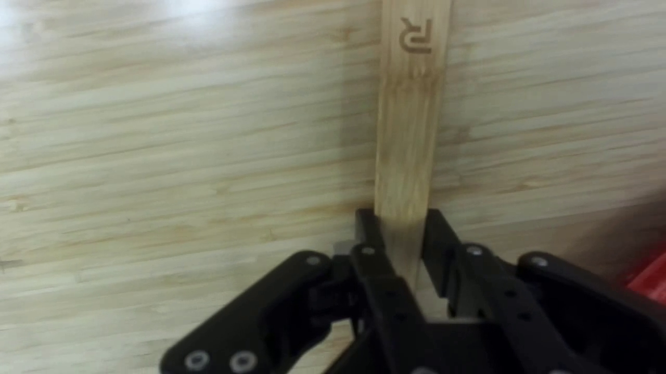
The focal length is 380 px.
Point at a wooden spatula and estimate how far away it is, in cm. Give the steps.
Location: (409, 129)
Edges: (377, 140), (435, 146)
Span in pixels = √((435 − 377)² + (146 − 140)²) = 58 px
Actual span ≈ 2.2 cm
Distance from the camera = focal length × actual span / span in pixels = 380 × 2.2 / 58 = 14.4 cm
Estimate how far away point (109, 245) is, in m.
0.179
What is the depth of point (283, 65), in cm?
15.2
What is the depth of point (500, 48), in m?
0.152
